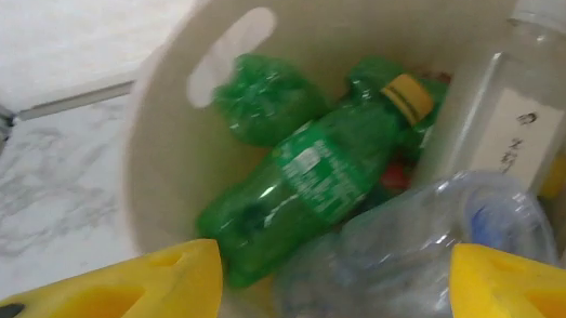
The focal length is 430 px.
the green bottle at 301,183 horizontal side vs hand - left
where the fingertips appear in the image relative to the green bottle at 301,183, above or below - below
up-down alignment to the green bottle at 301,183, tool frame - 6.8cm down
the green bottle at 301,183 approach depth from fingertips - 12.5cm
